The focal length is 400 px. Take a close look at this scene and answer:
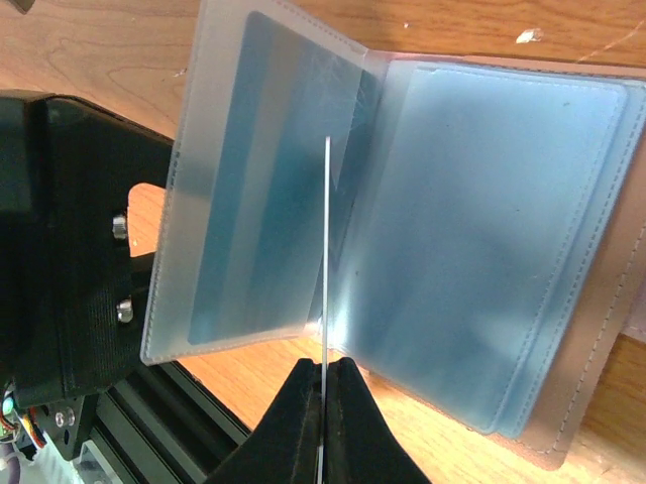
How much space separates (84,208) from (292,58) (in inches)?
2.30

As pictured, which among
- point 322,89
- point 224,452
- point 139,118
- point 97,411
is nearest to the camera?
point 322,89

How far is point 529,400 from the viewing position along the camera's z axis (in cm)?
10.9

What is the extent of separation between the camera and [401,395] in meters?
0.132

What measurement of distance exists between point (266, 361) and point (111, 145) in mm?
113

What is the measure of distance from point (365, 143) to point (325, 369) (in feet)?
0.247

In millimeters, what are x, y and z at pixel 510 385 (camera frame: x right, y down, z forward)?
(53, 41, 110)

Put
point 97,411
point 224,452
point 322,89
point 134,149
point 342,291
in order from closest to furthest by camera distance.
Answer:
point 134,149
point 322,89
point 342,291
point 224,452
point 97,411

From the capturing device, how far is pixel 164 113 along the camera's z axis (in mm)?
201

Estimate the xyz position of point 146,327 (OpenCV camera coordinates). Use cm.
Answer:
(-4.0, 2.0, 9.0)

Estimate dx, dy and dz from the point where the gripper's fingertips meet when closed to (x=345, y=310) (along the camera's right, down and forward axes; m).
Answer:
(0.006, -0.008, 0.041)

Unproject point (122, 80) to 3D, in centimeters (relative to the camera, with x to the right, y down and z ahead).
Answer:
(-11.3, -9.1, 22.2)

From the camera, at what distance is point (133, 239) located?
0.712 ft

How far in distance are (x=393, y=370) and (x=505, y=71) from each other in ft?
0.312

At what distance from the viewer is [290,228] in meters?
0.117

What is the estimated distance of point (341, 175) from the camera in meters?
0.128

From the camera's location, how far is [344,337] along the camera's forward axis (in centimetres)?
13.8

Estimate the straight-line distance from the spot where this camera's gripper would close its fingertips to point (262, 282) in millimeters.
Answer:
34

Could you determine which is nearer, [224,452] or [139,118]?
[224,452]

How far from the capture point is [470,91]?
11.1 cm

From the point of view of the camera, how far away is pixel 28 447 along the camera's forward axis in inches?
11.78

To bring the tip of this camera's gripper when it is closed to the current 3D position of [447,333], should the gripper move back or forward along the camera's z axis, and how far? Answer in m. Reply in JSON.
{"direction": "forward", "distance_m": 0.021}

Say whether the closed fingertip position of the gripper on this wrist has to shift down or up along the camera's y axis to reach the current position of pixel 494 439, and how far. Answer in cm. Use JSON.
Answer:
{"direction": "down", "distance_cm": 2.7}

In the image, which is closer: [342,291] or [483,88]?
[483,88]

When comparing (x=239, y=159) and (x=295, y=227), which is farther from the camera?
(x=295, y=227)

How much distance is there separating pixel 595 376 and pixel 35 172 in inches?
5.28

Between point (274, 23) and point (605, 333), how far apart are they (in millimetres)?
112
